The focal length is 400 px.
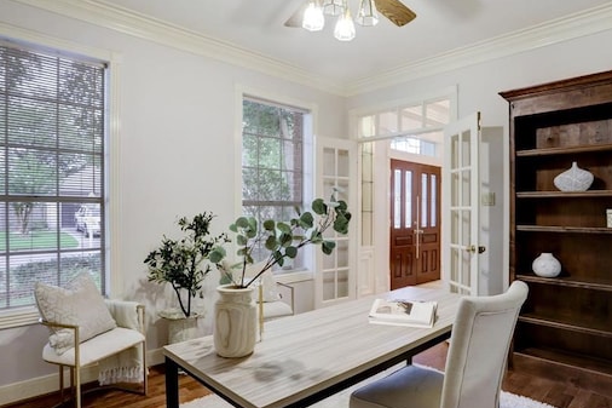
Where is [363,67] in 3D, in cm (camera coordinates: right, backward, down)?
(59, -405, -137)

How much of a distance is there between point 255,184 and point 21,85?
1916 millimetres

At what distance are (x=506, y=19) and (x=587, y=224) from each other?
166 centimetres

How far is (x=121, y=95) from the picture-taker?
3.13 m

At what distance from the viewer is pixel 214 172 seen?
3630 millimetres

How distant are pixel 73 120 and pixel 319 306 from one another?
9.09ft

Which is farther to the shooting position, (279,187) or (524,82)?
(279,187)

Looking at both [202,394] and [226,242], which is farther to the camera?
[226,242]

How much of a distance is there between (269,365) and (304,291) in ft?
9.60

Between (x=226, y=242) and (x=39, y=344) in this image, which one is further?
(x=226, y=242)

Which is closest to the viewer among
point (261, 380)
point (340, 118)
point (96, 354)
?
point (261, 380)

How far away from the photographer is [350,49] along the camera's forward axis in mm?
3611

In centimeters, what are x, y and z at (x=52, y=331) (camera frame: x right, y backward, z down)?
(-149, -248, 75)

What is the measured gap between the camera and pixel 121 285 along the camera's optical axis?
10.2ft

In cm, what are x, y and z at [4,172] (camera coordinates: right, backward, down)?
(-193, -276, -20)

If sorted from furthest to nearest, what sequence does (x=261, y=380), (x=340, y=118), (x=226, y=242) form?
(x=340, y=118) → (x=226, y=242) → (x=261, y=380)

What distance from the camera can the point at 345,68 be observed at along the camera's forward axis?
13.5 ft

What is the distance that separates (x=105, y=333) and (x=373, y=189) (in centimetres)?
352

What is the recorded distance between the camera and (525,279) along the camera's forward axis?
2909 mm

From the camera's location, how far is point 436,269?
662 centimetres

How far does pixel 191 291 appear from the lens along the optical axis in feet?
10.5

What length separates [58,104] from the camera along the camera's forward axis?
9.71ft

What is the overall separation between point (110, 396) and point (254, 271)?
53.9 inches
